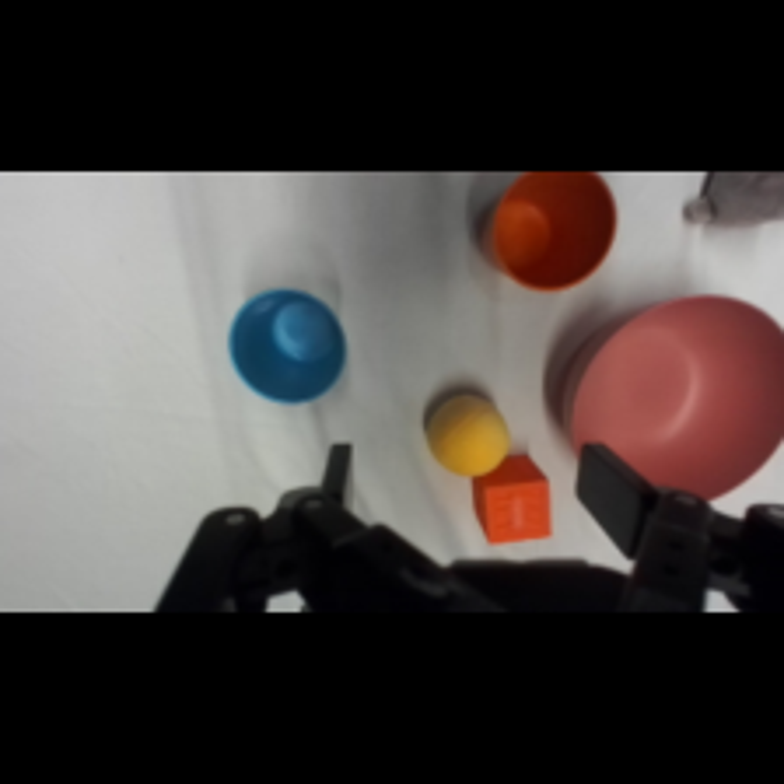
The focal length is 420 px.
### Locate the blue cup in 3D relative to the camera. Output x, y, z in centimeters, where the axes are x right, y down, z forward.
(-9.0, -4.2, 36.3)

